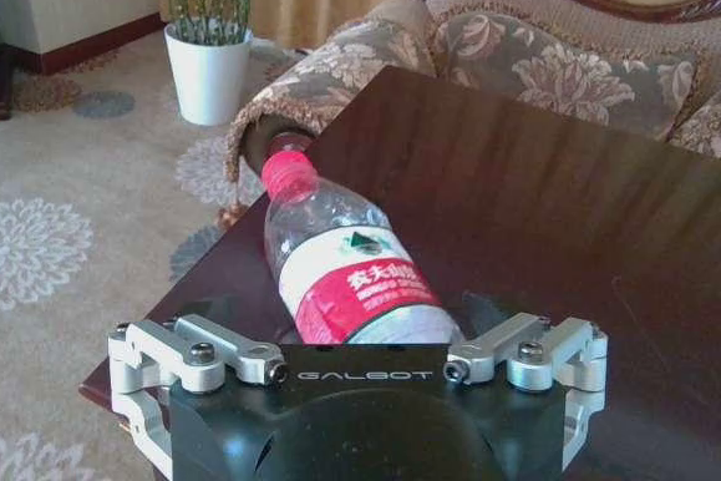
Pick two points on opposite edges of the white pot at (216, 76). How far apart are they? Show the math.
Actual span ≈ 27.1 cm
Endpoints: (173, 73), (244, 79)
Span in the image = √((244 - 173)² + (79 - 73)²) = 71 px
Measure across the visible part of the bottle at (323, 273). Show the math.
Actual span ≈ 6.4 cm
Endpoints: (284, 299), (391, 230)
Span in the image = √((391 - 284)² + (299 - 230)²) = 127 px
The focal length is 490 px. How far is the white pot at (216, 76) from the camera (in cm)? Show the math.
Depth = focal length · actual span / span in the image = 490 · 27.1 / 71 = 187.0 cm
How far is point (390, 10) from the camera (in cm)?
150.2
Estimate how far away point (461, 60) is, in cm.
137.0
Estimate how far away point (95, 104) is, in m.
2.018
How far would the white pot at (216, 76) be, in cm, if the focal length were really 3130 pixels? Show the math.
Depth = focal length · actual span / span in the image = 3130 · 27.1 / 71 = 1194.7 cm
